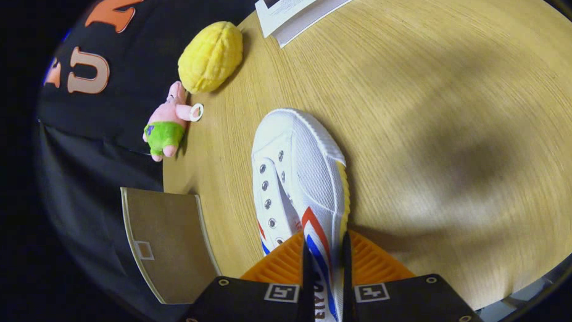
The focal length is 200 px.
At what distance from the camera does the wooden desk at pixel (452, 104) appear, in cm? 11.8
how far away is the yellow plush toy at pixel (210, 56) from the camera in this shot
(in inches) 12.4
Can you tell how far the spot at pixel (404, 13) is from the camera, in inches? 5.4
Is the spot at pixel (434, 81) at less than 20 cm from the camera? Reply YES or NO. YES
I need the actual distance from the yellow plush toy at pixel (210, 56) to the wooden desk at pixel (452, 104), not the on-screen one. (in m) 0.384
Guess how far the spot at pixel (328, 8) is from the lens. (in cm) 21.1
